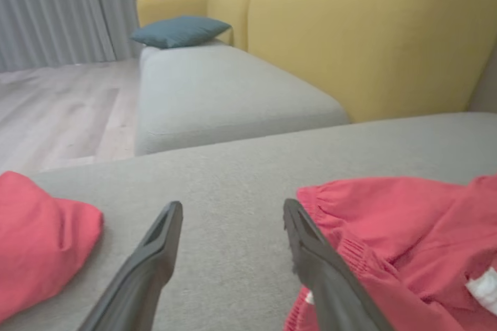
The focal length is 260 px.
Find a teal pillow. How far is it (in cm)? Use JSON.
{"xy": [188, 30], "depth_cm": 149.8}
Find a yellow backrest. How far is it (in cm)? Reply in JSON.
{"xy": [387, 44], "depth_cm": 58.4}
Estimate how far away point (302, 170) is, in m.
0.349
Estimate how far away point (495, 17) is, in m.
0.551
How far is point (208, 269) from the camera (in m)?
0.230
